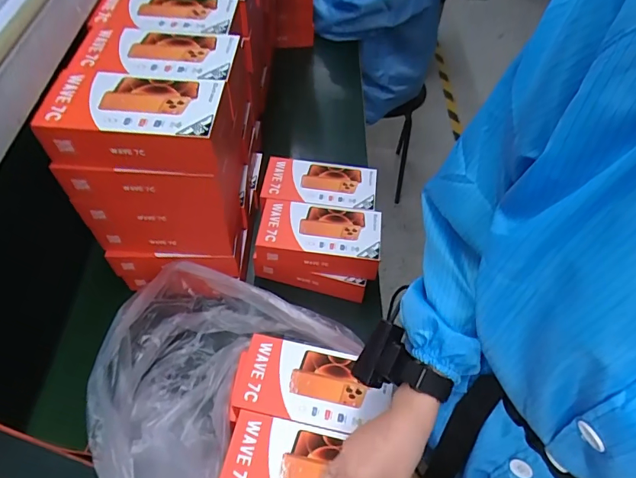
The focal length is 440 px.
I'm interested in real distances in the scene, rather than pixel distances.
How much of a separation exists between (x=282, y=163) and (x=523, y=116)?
1.660 ft

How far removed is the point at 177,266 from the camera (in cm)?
63.0

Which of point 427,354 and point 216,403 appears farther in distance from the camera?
point 216,403

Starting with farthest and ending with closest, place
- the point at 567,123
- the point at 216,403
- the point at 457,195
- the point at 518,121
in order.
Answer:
the point at 216,403 > the point at 457,195 > the point at 518,121 > the point at 567,123

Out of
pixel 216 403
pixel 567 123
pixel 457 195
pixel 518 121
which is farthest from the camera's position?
pixel 216 403

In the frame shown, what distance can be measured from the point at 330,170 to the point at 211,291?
0.905 ft

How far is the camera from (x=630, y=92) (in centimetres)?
22.5

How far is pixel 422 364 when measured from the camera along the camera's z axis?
17.25 inches

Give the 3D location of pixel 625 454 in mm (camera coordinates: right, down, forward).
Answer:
(181, 127, 259)

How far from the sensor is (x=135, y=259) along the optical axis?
2.091 ft

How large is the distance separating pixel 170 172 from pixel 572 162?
1.277ft

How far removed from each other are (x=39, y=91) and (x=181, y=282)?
0.979ft

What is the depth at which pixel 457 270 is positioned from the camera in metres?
0.442

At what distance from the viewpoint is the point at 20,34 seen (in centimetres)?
42.2

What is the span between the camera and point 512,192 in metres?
0.315

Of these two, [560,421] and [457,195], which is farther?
[457,195]

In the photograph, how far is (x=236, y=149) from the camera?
682 millimetres

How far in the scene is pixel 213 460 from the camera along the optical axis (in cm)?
49.4

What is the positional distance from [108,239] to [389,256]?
1217 millimetres

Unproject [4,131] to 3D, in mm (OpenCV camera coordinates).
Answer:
(-293, -100, 412)

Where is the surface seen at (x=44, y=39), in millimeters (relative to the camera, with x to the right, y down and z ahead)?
(-294, -215, 474)

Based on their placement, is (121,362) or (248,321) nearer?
(121,362)

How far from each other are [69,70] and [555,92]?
0.498m
